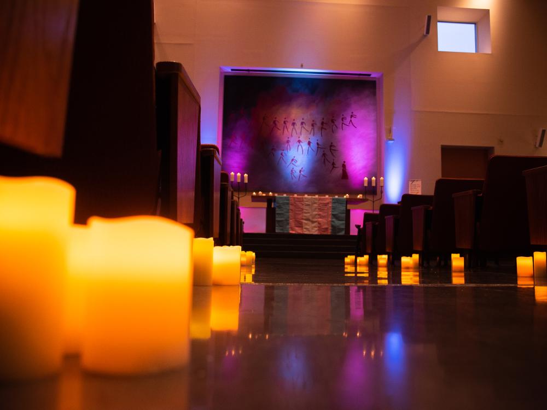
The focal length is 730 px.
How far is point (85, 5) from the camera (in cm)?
304.1
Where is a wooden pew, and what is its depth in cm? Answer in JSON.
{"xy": [179, 145], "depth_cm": 333.4}
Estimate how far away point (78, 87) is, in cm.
308.4
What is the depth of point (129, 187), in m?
3.157
